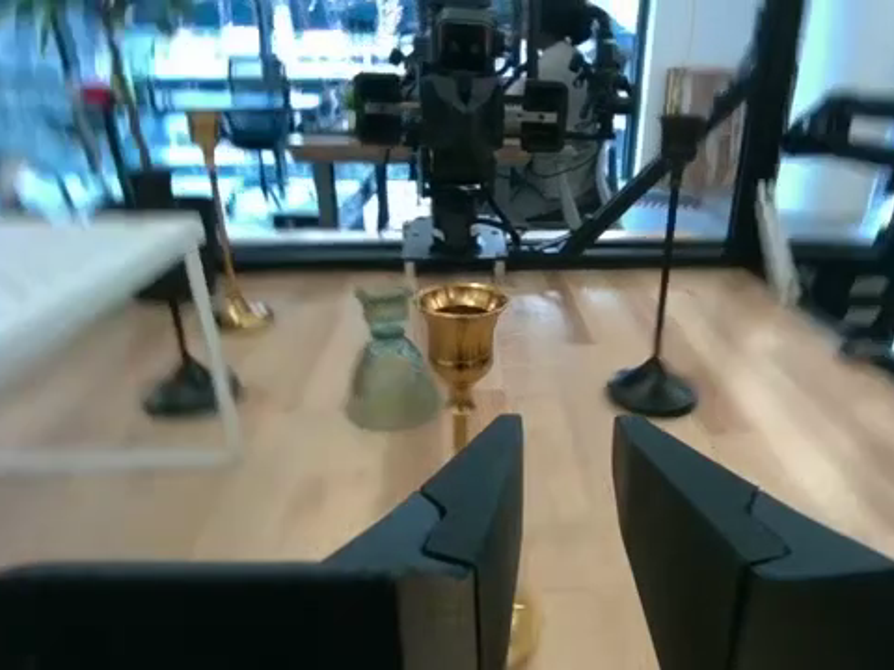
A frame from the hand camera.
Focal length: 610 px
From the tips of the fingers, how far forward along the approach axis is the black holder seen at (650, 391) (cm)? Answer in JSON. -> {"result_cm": 33.6}
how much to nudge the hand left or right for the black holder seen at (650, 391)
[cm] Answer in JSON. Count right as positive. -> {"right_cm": 9.5}
